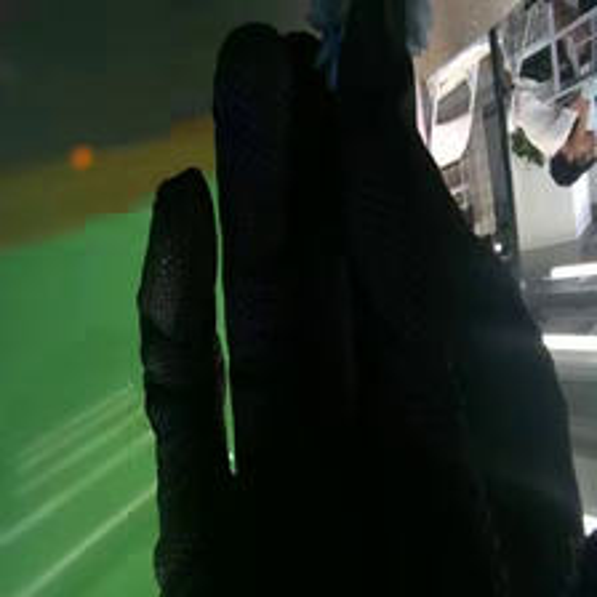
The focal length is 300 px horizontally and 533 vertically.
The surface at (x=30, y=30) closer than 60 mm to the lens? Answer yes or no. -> no
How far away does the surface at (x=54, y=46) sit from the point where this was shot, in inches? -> The camera is 5.0 in from the surface at (x=54, y=46).
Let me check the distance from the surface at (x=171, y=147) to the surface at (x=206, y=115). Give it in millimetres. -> ~36 mm
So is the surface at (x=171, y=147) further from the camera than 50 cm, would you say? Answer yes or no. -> no
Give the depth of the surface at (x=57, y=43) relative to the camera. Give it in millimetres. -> Estimated at 127 mm.
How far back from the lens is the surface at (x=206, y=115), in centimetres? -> Depth: 22.2 cm.
